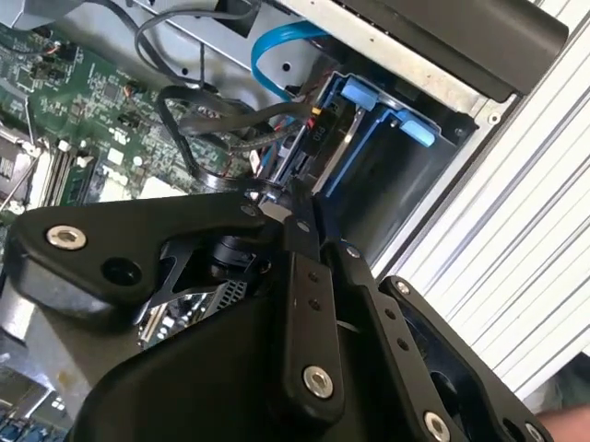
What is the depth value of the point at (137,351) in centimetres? Around 6.9 centimetres.
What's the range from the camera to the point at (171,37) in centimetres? Around 30.6 centimetres.
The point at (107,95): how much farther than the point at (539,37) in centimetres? Around 17.7 centimetres.
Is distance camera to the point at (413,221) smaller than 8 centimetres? No.
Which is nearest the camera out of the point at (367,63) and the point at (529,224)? The point at (367,63).
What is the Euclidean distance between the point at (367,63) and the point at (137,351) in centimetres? Around 15.3 centimetres.
